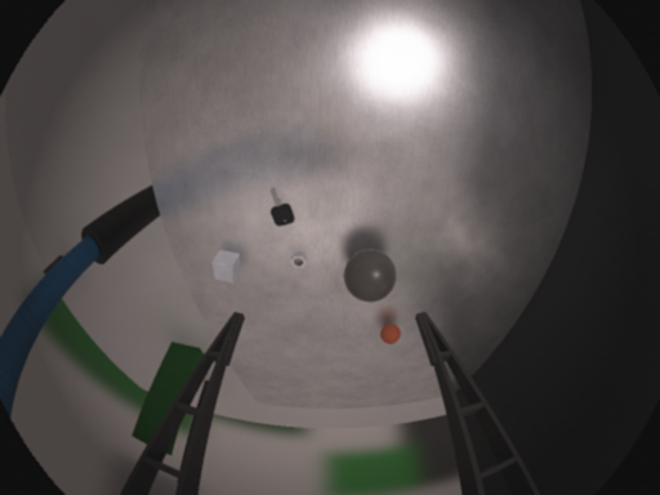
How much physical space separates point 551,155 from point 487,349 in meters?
0.506

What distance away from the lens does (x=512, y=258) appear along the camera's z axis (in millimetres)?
307

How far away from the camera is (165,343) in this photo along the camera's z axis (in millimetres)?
1857

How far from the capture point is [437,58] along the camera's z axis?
167 millimetres

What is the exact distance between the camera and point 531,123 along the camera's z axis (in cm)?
18.8

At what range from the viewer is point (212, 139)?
0.717ft

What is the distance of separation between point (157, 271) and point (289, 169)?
1.641 metres

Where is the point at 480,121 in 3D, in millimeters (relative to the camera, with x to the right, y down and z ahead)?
(182, -152, 201)

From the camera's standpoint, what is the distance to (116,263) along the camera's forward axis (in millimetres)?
1290

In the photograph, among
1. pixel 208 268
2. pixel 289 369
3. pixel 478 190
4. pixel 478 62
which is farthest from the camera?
pixel 289 369

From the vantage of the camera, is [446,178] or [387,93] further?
[446,178]

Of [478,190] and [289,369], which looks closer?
[478,190]

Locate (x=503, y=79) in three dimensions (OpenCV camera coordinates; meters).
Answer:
(0.217, -0.211, 0.165)

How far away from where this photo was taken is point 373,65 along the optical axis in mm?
178

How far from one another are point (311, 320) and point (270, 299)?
0.080 metres

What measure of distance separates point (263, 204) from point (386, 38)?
242mm

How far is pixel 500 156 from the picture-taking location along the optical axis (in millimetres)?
221
